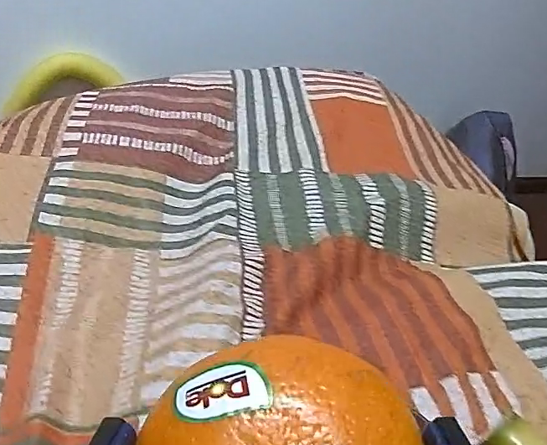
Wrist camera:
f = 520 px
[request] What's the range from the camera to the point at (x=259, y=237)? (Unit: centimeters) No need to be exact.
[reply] 48 centimeters.
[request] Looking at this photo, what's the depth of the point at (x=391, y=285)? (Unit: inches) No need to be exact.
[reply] 17 inches.
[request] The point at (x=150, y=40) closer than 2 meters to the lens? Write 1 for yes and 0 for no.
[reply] 1
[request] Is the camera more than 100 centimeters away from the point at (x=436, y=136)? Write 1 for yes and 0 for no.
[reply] 0
